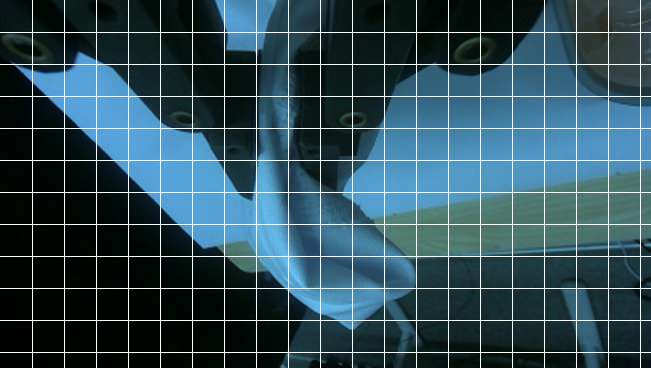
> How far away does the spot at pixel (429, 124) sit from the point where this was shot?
The depth is 0.305 m.
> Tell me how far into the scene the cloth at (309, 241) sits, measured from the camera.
Around 0.096 m.
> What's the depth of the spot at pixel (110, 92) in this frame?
0.442 m, roughly.
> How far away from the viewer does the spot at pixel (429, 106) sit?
Its depth is about 0.295 m.
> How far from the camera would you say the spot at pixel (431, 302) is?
1.545 m or so.
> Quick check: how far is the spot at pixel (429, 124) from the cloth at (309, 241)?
About 0.240 m apart.
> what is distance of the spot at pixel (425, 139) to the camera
Roughly 0.317 m from the viewpoint.
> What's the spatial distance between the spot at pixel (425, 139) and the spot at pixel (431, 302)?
Straight line: 1.407 m.
